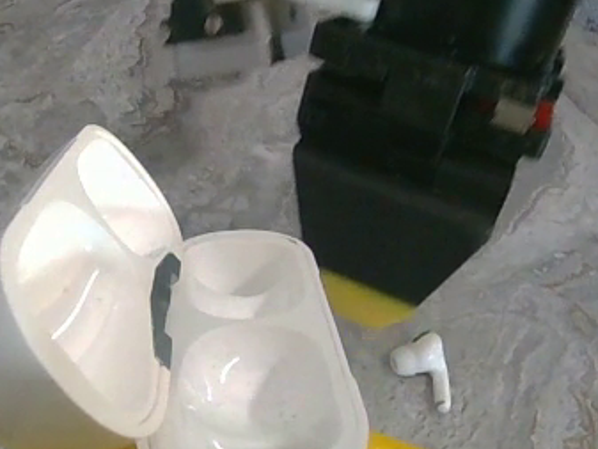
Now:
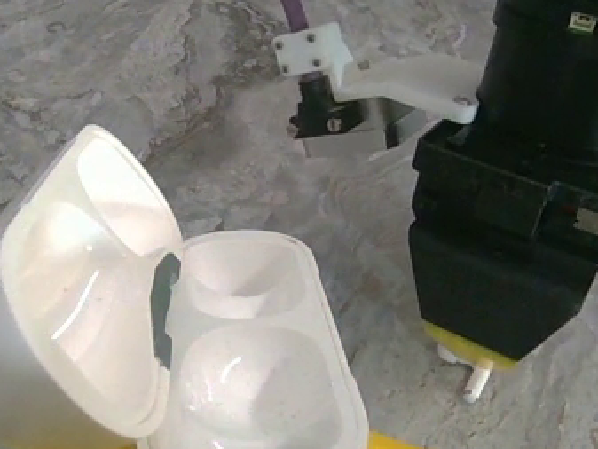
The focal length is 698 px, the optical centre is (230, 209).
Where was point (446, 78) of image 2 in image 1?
moved
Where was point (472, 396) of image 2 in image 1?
[444, 407]
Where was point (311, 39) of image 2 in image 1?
moved
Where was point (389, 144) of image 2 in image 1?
moved
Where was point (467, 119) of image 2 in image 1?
moved
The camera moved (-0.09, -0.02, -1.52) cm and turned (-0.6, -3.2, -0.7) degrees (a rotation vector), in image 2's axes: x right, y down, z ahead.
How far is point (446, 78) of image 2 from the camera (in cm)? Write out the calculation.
Match in image 1: it moved, so can't triangulate
Depth ≈ 22.6 cm
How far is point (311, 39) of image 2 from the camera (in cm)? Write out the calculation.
Match in image 1: it moved, so can't triangulate
Depth ≈ 23.6 cm
